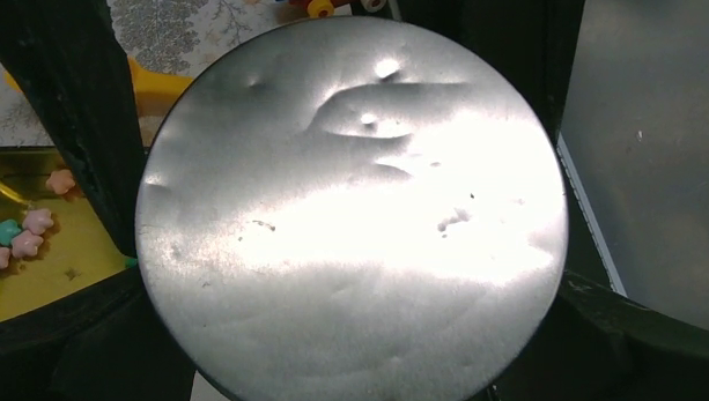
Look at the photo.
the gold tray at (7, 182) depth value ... 0.44 m.
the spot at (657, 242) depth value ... 0.43 m.
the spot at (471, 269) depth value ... 0.09 m.
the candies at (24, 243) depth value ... 0.42 m.
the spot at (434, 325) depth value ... 0.09 m.
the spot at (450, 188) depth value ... 0.09 m.
